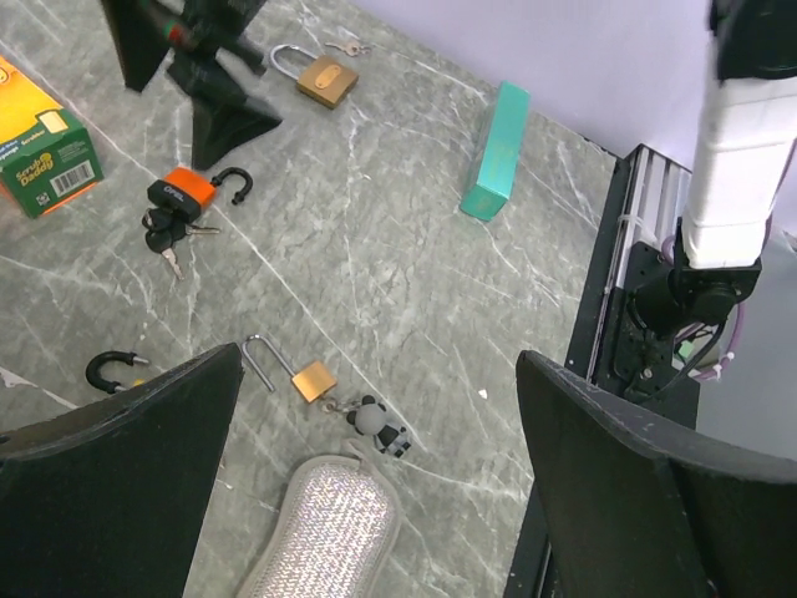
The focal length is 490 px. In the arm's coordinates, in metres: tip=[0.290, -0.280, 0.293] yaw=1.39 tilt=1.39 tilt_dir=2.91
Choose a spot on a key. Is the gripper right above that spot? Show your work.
Key: at (158, 242)
Where the gripper would land: (297, 483)
Gap right in the picture ≈ -0.143 m
Gap up in the picture ≈ 0.193 m
Picture right, in the arm's axes = (cos(yaw), sin(yaw)) = (cos(1.39), sin(1.39)) = (0.180, 0.984)
Picture up, in the arm's axes = (-sin(yaw), cos(yaw)) = (-0.984, 0.180)
Move = gap right · picture right + gap up · picture up = -0.143 · (0.180, 0.984) + 0.193 · (-0.984, 0.180) = (-0.216, -0.106) m
New position = tip + move = (0.290, -0.280) + (-0.216, -0.106) = (0.074, -0.386) m
Length of the move = √((-0.216)² + (-0.106)²) = 0.241 m
Lined up (within 0.02 m)? 0.241 ≥ 0.02, so no
